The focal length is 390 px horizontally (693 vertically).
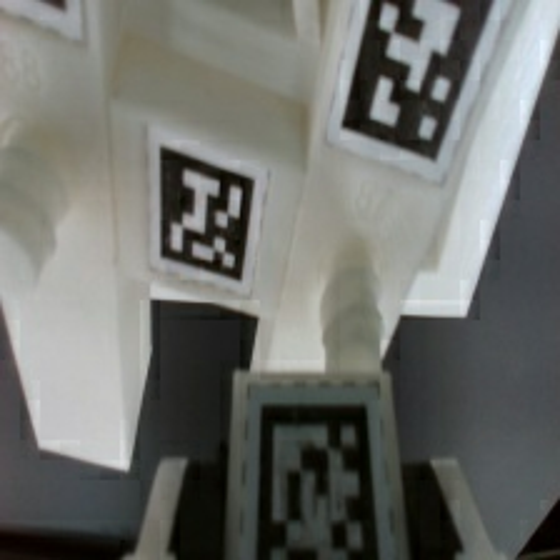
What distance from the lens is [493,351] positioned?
0.277 meters

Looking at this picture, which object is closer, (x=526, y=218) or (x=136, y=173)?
(x=136, y=173)

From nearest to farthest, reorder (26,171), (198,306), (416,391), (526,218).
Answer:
(26,171) → (526,218) → (198,306) → (416,391)

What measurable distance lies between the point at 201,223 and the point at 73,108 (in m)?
0.028

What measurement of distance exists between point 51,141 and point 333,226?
2.31 inches

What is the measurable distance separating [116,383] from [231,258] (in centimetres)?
4.7

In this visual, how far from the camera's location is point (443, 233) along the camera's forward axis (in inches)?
7.57

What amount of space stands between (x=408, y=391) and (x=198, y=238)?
246mm

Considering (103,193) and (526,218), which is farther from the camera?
(526,218)

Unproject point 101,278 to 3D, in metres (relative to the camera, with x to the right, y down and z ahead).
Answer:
(-0.044, 0.000, 0.096)

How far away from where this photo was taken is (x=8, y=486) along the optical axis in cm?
40.1

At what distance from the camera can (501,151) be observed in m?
0.167

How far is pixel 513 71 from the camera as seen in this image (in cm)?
15.1

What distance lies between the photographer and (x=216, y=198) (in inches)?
3.38

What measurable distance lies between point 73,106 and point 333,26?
1.95 inches

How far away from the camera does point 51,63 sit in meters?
0.072

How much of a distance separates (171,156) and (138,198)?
0.036 ft

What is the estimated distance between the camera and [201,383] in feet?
1.008

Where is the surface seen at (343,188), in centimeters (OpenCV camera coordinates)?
(1.3, -1.0, 8.3)

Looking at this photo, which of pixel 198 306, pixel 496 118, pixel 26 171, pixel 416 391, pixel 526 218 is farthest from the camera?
pixel 416 391

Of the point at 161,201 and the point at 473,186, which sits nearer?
the point at 161,201

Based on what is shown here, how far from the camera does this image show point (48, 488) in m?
0.400

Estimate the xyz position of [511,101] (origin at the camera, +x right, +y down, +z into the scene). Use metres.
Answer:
(0.090, -0.039, 0.156)
